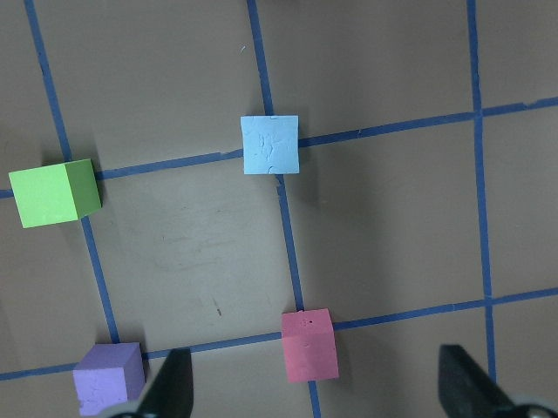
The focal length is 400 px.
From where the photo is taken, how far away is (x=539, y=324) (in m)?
0.527

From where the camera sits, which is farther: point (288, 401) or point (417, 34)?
point (288, 401)

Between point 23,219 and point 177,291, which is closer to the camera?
point 23,219

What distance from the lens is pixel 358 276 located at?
510 mm

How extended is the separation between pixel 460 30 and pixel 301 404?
1.652 feet

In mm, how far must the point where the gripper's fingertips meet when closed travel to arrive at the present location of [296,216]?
336

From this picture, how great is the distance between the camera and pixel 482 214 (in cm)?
49.6

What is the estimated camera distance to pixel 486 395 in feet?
0.366

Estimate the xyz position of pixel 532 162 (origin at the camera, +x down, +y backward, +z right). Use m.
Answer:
(-0.058, -0.485, 0.302)

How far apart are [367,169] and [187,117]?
0.220m

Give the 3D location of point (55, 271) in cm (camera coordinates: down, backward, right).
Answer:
(7.5, -50.1, -28.0)

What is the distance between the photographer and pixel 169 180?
48.1 centimetres

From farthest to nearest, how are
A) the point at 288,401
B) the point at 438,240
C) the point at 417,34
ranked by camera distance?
the point at 288,401 → the point at 438,240 → the point at 417,34

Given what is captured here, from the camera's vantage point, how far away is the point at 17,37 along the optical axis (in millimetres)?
446

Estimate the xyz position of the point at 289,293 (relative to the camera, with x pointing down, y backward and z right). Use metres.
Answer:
(0.106, -0.512, 0.011)

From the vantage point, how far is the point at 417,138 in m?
0.477

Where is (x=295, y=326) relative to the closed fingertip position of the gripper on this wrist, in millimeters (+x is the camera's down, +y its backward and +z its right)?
(81, -324, 4)

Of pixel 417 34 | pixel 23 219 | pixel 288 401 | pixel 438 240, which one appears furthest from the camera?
pixel 288 401

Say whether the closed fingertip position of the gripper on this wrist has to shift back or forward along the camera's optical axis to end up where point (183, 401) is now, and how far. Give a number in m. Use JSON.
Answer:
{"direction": "back", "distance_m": 0.027}

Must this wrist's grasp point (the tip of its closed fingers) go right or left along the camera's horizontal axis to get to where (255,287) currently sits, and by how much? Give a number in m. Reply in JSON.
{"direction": "left", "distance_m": 0.046}

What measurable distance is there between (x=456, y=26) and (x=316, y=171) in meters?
0.225

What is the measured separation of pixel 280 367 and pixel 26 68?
1.548ft

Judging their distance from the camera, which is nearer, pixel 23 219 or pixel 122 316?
pixel 23 219

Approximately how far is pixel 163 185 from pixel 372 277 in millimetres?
282

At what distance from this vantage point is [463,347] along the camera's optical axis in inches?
20.93

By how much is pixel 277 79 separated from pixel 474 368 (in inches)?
15.56

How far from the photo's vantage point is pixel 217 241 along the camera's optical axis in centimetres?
49.7
